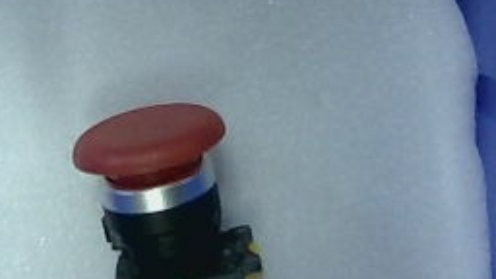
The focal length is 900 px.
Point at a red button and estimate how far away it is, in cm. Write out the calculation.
Pixel: (150, 146)
Edges: (74, 162), (225, 130)
Span in pixels = √((225 - 74)² + (162 - 130)²) = 154 px
True span ≈ 3.7 cm
Depth = focal length · true span / span in pixels = 900 · 3.7 / 154 = 21.6 cm
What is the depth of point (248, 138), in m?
0.24
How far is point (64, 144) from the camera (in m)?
0.24
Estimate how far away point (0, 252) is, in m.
0.25
